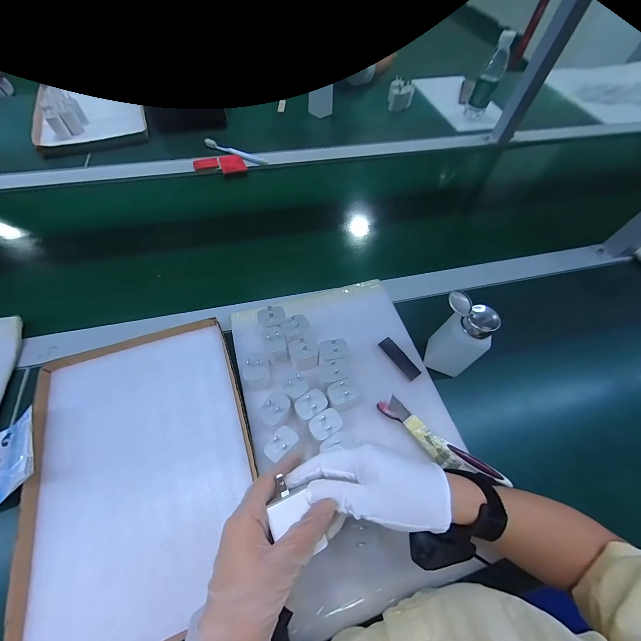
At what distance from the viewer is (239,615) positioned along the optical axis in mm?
192

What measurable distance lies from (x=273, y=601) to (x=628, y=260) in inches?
32.71

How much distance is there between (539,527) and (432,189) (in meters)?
1.079

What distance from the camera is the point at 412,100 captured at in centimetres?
86.4

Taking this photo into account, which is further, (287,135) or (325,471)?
(287,135)

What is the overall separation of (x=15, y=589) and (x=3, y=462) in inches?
5.57

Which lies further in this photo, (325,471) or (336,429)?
(336,429)

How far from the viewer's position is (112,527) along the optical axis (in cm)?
32.0

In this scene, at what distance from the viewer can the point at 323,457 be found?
255 mm

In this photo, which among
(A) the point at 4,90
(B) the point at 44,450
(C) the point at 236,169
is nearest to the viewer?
(B) the point at 44,450

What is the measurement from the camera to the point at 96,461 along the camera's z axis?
35.1 centimetres

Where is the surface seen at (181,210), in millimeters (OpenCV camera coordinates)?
(-318, -252, 646)

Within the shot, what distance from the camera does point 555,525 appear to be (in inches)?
11.26

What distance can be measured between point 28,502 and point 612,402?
1.372 metres

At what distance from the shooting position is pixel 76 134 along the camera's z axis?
0.715 m

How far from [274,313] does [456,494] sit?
0.301 m

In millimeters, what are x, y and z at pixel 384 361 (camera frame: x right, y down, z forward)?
(99, 63, 435)

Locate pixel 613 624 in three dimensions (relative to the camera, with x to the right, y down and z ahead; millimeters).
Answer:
(218, 226, 209)

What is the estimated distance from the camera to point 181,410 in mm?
390

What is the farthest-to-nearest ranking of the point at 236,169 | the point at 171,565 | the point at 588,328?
the point at 588,328
the point at 236,169
the point at 171,565

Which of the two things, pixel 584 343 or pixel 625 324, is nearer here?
pixel 625 324

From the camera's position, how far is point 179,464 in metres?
0.357

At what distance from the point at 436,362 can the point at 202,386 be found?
381mm
